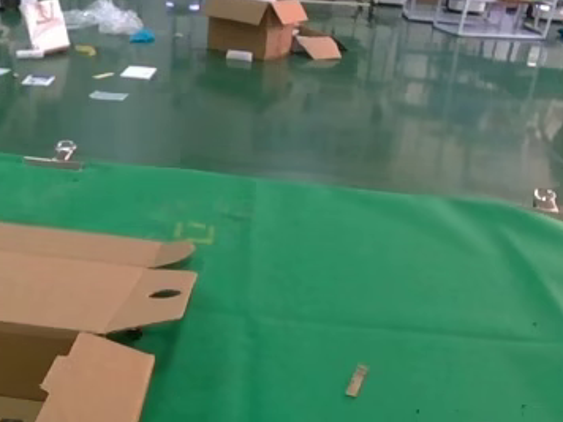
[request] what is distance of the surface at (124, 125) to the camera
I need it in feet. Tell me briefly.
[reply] The depth of the surface at (124, 125) is 9 ft.
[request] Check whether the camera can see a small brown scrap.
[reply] yes
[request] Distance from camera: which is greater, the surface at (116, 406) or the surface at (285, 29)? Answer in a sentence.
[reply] For the surface at (116, 406) versus the surface at (285, 29), the deeper object is the surface at (285, 29).
